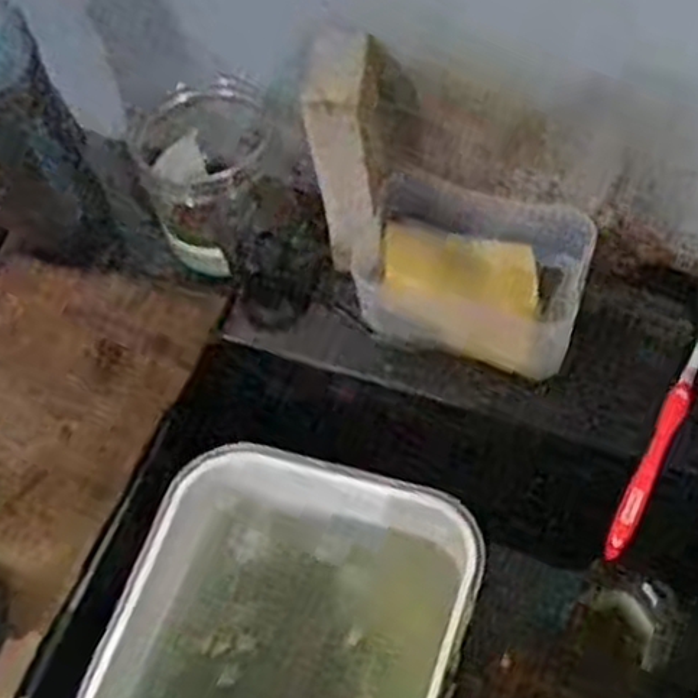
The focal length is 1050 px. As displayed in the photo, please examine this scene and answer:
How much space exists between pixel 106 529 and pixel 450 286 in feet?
0.832

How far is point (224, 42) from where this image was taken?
73.0 centimetres

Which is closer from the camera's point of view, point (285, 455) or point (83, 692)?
point (83, 692)

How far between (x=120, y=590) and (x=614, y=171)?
386mm

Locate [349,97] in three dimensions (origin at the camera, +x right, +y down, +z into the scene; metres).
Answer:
(0.002, -0.137, 0.578)

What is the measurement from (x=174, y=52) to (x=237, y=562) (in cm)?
33.6

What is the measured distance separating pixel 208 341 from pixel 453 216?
18.0 cm

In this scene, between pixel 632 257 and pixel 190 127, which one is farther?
pixel 190 127

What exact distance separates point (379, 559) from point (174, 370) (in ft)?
0.599

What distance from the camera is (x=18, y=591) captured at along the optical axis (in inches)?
24.80

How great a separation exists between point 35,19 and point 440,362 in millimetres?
309

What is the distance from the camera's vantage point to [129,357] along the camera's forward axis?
708mm

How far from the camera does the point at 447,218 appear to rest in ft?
2.177

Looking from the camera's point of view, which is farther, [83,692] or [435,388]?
[435,388]

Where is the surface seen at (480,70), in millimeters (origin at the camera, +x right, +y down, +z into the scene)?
(80, -168, 629)

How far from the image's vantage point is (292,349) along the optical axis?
699 mm

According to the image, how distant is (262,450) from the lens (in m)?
0.676

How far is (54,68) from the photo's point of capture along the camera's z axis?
0.655 metres

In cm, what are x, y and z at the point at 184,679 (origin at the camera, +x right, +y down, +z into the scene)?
(-9.9, 20.5, 67.9)

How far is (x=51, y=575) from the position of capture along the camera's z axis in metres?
0.638

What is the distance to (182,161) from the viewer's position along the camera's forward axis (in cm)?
73.4
